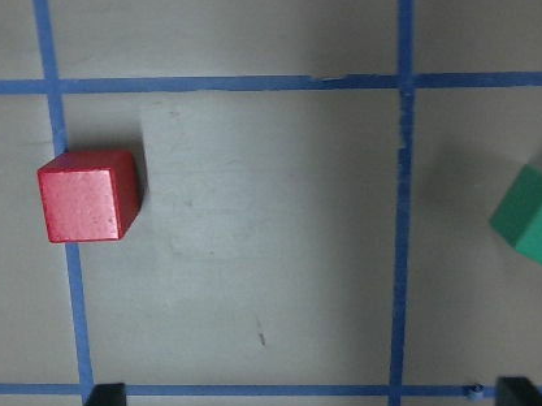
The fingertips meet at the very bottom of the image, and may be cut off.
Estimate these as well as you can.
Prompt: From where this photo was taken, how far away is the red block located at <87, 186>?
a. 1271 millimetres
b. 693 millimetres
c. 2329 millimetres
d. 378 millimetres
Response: d

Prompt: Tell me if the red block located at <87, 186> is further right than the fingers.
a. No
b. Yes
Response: a

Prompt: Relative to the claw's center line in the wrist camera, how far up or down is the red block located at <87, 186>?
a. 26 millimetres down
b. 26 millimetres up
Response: b

